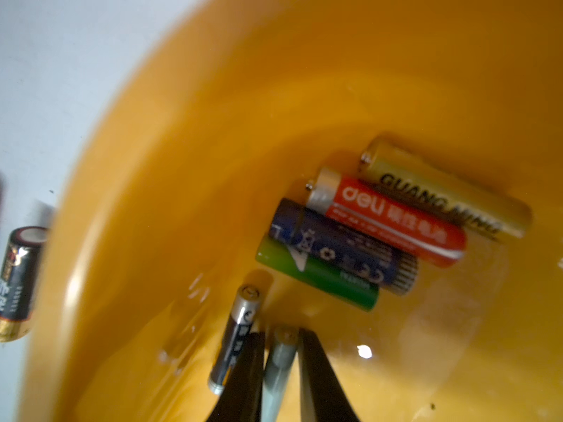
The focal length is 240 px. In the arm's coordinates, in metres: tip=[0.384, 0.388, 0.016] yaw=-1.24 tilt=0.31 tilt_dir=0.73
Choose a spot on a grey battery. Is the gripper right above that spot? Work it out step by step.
Grey battery: pixel (278, 361)
Where the gripper would land: (278, 344)
Offset right in the image ≈ 0.001 m
Offset up in the image ≈ -0.003 m
Image right, in the arm's axes = (cos(yaw), sin(yaw)) = (cos(-1.24), sin(-1.24)) = (0.325, -0.946)
Image up, in the arm's axes = (-sin(yaw), cos(yaw)) = (0.946, 0.325)
Move = offset right × image right + offset up × image up = 0.001 × (0.325, -0.946) + (-0.003) × (0.946, 0.325) = (-0.003, -0.002) m
Target = tip + move = (0.384, 0.388) + (-0.003, -0.002) = (0.381, 0.386) m
Distance to move = √((-0.003)² + (-0.002)²) = 0.004 m
Lined up (within 0.02 m)? 0.004 < 0.02, so yes
